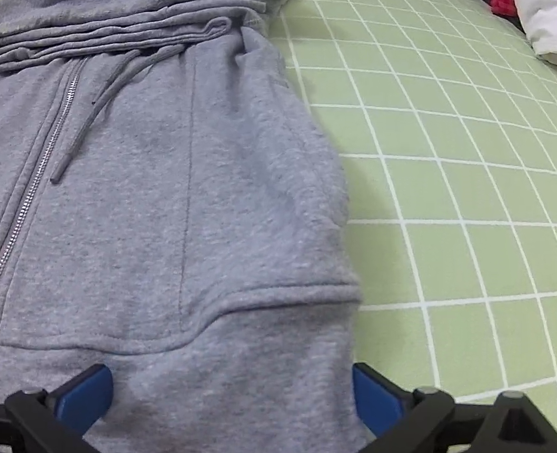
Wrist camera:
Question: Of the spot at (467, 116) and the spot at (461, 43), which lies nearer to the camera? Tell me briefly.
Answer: the spot at (467, 116)

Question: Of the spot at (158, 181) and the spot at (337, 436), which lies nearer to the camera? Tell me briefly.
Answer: the spot at (337, 436)

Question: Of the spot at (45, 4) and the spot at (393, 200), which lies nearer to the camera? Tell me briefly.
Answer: the spot at (393, 200)

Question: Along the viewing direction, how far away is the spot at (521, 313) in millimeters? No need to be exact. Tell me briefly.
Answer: About 176 millimeters from the camera.

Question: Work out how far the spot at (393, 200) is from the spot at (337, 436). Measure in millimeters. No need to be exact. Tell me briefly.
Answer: I get 131 millimeters.

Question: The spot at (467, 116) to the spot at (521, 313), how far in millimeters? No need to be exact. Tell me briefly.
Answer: Roughly 153 millimeters in a straight line.

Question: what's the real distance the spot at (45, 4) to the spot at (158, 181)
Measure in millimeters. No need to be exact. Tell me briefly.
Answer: I'd say 264 millimeters.

